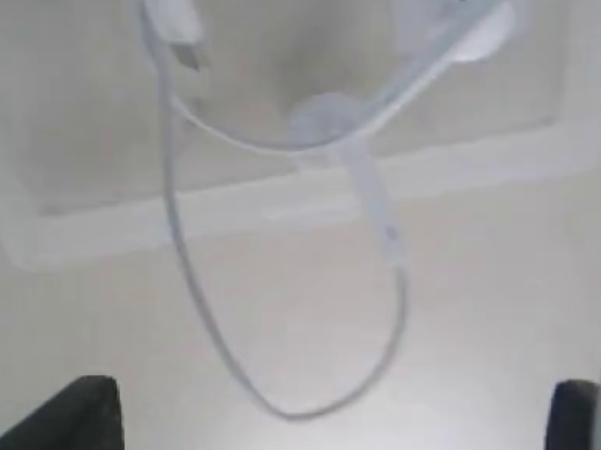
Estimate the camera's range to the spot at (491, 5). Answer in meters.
0.135 m
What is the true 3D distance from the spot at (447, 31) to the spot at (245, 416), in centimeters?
10.3 cm
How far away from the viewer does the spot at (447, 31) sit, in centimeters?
13.7 cm
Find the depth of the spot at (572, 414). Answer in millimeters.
107 mm
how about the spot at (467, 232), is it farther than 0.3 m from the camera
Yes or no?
no
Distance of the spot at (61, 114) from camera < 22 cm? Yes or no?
yes
